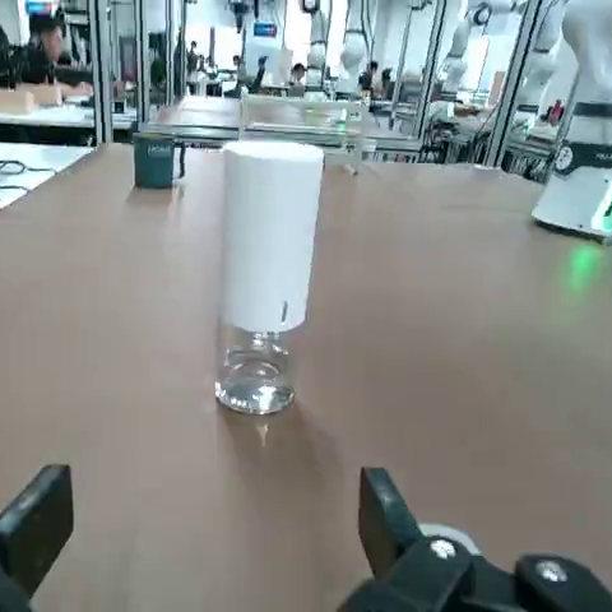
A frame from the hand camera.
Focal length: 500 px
Tell me the sideways distance I'd have to cover to line up with the bottle at [270, 177]. Answer in centimeters.
right: 2.0
What's the approach-axis offset to the bottle at [270, 177] from the fingertips in centimeters? Just the number.
13.8
What's the image-vertical offset of the bottle at [270, 177] from the gripper's line in the wrist camera in centimeters?
up: 11.0
